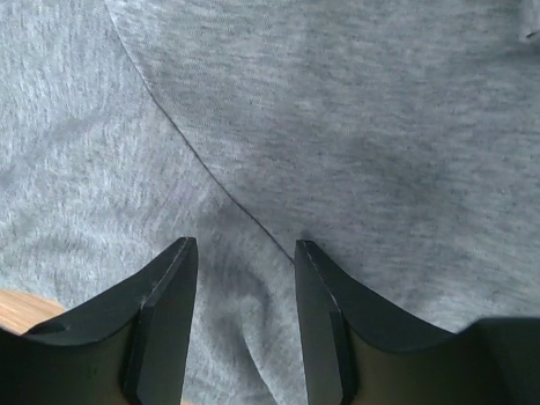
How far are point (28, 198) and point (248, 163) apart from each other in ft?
0.33

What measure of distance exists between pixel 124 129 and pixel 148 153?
0.01 metres

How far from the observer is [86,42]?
6.16 inches

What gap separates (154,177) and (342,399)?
10.9 cm

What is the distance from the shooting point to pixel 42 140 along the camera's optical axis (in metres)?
0.18

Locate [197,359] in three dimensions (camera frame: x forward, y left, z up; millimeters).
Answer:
(173, 28, -60)

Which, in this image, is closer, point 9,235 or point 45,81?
point 45,81

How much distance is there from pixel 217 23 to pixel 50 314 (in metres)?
0.17

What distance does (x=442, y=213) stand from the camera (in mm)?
135

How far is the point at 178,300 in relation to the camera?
0.12m

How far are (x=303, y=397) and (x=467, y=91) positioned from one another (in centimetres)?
12.0

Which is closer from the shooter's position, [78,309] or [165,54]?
[78,309]

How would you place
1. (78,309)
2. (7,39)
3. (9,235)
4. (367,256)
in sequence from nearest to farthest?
1. (78,309)
2. (367,256)
3. (7,39)
4. (9,235)

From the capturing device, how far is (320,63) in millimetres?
133

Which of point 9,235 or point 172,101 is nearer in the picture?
point 172,101

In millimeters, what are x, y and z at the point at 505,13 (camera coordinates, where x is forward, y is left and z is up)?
(116, -60, 48)

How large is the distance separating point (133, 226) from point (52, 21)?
0.08 meters

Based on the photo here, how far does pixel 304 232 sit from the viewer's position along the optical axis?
0.492 feet

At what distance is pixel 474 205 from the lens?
13.0 cm

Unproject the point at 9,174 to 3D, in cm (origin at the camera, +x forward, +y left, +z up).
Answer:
(19.1, 11.3, 1.2)

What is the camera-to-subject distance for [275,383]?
0.564 ft

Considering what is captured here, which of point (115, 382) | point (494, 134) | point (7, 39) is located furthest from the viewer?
point (7, 39)

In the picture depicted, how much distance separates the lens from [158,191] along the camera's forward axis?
0.527ft
